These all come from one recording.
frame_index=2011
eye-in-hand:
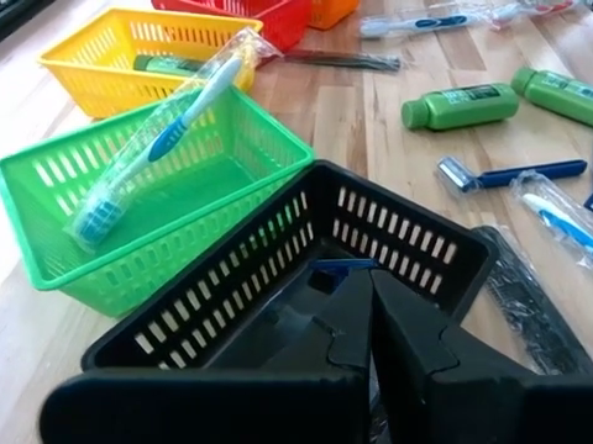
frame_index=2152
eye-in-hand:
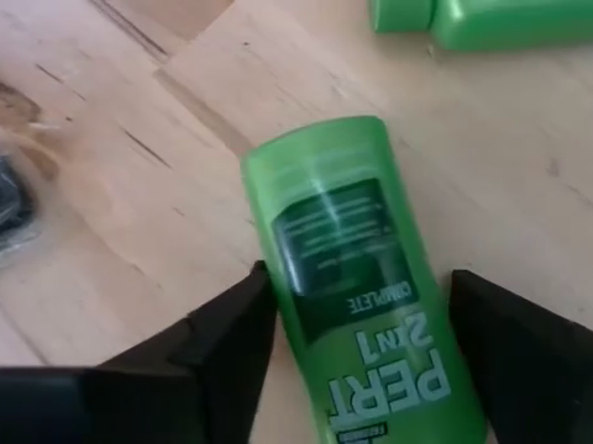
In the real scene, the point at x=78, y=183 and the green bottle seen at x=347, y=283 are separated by 8.2 centimetres, point to point.
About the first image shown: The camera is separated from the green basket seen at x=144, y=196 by 29.8 centimetres.
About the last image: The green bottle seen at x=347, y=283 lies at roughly 7.9 centimetres from the camera.
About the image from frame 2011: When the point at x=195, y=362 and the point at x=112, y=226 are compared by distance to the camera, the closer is the point at x=195, y=362.
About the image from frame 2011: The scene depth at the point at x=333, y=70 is 42.6 centimetres.
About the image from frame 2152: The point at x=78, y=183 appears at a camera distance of 11.5 centimetres.
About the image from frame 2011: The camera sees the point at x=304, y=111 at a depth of 37.4 centimetres.
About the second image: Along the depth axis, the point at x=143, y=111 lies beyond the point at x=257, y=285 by 2.5 centimetres.
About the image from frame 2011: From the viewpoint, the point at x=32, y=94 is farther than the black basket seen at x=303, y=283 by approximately 16.8 centimetres.
